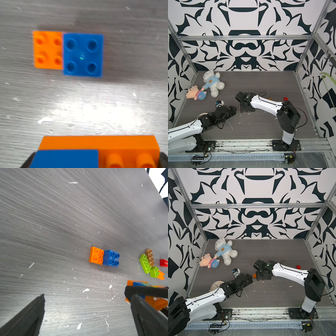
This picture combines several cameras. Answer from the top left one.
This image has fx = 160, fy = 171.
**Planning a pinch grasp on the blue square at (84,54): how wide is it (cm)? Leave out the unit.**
3.1

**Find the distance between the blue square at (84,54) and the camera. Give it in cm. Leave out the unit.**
12.2

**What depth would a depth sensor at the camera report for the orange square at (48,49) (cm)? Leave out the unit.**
14.1

